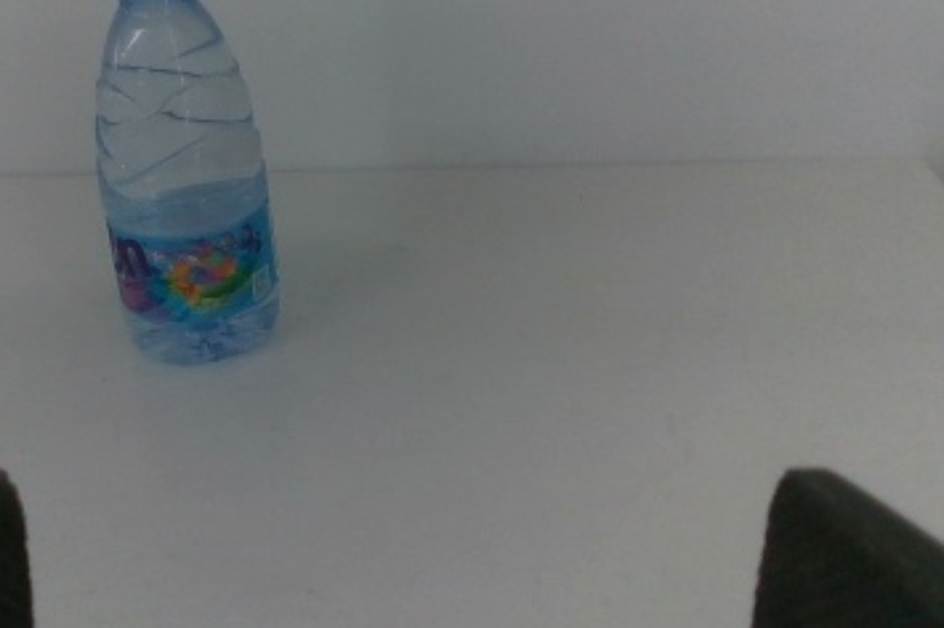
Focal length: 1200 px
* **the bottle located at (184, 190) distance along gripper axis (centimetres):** 32.9
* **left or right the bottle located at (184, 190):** left
